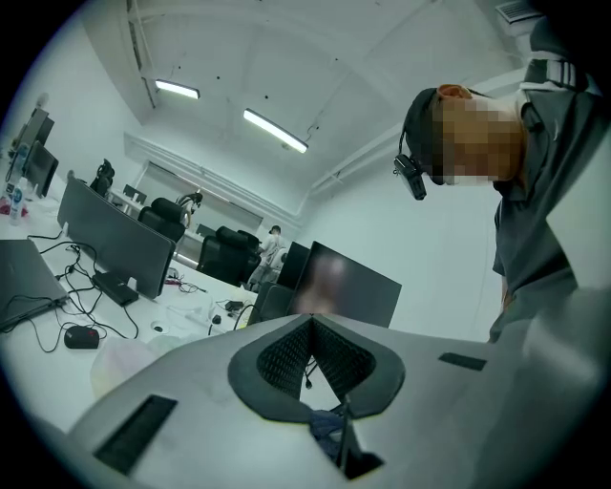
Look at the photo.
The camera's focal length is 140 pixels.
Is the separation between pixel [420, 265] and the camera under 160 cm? yes
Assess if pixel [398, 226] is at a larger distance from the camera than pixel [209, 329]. yes
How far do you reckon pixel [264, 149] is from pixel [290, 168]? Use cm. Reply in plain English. Somewhere around 77 cm.
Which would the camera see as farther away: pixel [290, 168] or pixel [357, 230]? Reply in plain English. Pixel [290, 168].
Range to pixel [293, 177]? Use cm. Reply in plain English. About 335 cm.
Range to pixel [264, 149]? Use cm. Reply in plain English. Roughly 296 cm.
